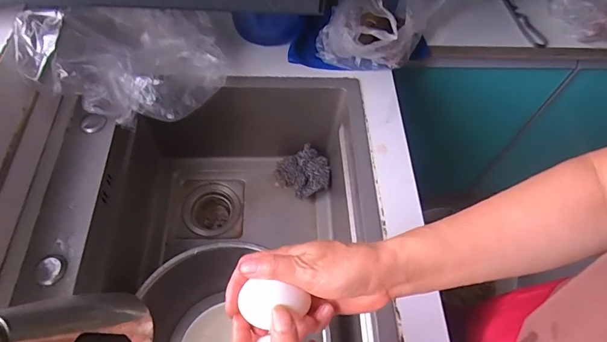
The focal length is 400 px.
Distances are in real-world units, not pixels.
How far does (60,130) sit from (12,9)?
174 mm

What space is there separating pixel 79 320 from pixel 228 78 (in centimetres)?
51.1

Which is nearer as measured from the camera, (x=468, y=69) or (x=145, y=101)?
(x=145, y=101)

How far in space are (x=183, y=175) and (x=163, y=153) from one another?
0.190 feet

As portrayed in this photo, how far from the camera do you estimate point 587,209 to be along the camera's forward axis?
308 millimetres

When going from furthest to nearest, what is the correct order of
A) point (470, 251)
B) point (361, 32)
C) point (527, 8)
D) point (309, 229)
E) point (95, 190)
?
point (527, 8), point (309, 229), point (361, 32), point (95, 190), point (470, 251)

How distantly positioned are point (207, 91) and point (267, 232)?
0.910 ft

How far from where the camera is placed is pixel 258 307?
31.0cm

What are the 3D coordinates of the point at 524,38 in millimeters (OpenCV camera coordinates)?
(440, -264, 794)

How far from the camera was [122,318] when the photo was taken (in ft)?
0.790

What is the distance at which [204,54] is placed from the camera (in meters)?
0.644

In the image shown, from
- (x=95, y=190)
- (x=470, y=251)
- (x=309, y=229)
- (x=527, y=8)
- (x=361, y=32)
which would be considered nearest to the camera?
(x=470, y=251)

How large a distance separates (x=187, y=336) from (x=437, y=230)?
41.2cm

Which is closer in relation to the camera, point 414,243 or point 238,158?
point 414,243

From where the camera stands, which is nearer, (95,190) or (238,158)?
(95,190)

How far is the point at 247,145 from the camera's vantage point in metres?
0.797

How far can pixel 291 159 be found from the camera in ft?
2.576

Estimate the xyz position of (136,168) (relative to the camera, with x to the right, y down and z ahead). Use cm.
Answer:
(-31.9, -0.5, 75.9)

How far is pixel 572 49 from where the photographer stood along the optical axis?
796 mm

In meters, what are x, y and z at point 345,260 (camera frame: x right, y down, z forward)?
(0.032, 0.068, 0.302)

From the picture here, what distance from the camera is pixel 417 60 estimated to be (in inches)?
29.84

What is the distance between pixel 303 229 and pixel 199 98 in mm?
301

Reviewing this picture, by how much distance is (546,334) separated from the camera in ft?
0.882
